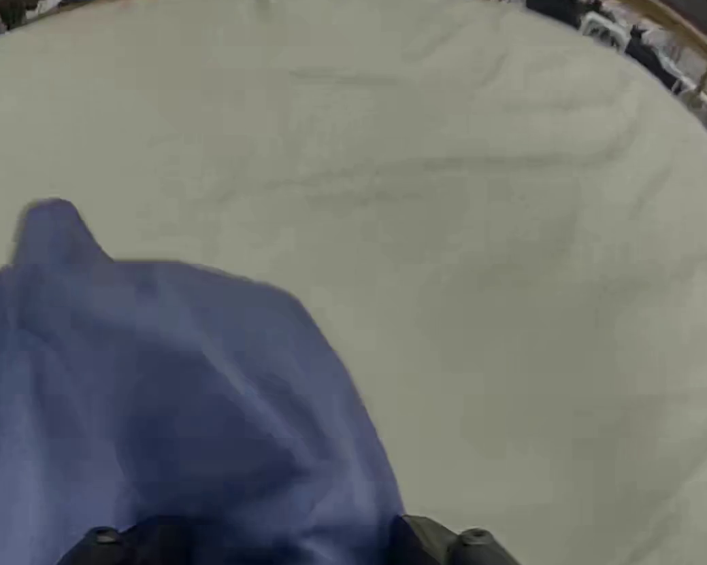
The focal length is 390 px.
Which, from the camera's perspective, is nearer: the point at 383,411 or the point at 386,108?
the point at 383,411

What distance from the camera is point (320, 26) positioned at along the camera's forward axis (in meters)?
0.30

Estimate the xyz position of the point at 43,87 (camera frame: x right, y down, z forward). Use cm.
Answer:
(-24.2, -17.9, 22.8)

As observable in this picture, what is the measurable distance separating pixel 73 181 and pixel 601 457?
258 mm

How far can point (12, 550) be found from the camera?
3.97 inches

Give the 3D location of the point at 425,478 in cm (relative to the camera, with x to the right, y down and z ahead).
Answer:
(2.3, 5.6, 10.2)

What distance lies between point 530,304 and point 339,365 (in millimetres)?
79

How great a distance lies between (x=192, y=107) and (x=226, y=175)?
0.241 ft

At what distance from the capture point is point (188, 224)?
145 mm

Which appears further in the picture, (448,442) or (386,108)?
(386,108)

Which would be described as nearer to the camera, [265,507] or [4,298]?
[265,507]

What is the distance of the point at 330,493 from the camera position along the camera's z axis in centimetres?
13.5

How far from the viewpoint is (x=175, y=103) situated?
20.1cm

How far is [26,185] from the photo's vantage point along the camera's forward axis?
0.505ft

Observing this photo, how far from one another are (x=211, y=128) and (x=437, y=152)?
116 mm

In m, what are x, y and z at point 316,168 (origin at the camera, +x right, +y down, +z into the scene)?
(-0.015, -0.052, 0.172)

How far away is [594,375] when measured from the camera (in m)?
0.13

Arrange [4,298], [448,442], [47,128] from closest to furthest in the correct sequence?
1. [448,442]
2. [4,298]
3. [47,128]

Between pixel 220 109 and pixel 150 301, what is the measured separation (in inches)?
4.51

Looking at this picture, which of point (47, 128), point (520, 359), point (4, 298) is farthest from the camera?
point (47, 128)

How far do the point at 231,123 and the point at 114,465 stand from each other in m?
0.18

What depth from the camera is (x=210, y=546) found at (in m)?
0.12

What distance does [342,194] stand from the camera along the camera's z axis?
164 mm
